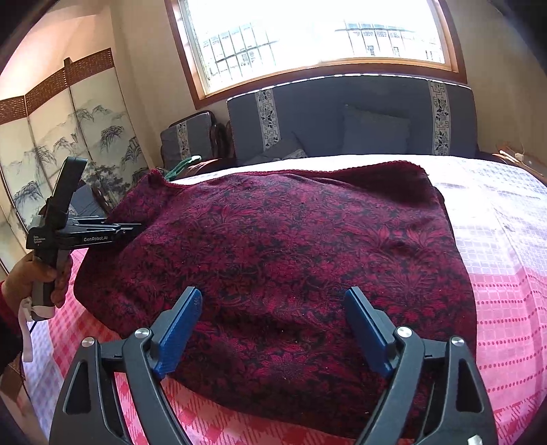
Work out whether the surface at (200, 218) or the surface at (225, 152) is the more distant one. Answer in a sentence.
It would be the surface at (225, 152).

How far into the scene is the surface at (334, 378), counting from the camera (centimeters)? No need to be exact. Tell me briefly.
Depth: 9 cm.

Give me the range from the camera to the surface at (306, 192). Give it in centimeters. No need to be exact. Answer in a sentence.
It's 21 cm away.

